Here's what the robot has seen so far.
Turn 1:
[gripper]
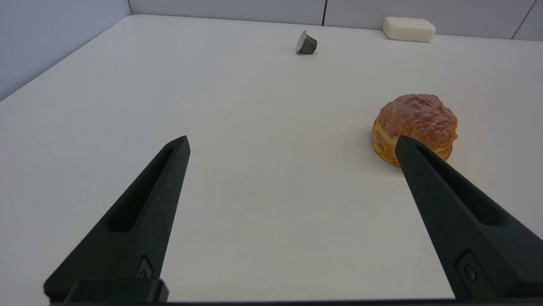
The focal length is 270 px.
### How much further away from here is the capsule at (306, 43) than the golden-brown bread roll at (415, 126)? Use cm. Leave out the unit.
20.3

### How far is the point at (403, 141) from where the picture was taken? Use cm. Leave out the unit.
11.5

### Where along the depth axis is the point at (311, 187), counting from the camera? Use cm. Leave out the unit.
24.0

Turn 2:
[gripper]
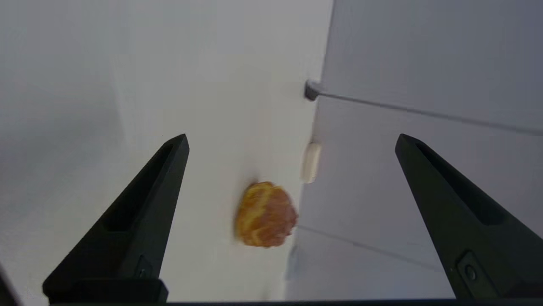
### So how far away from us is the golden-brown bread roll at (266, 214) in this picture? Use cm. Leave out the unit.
28.6

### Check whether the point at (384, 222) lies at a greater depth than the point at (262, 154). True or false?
true

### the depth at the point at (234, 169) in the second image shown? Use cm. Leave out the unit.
24.4

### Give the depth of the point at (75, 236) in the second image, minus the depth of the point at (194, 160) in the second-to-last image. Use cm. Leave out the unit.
-13.4

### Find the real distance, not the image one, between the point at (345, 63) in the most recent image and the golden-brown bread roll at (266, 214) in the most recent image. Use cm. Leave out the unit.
44.3

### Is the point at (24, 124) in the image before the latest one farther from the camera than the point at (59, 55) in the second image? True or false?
true

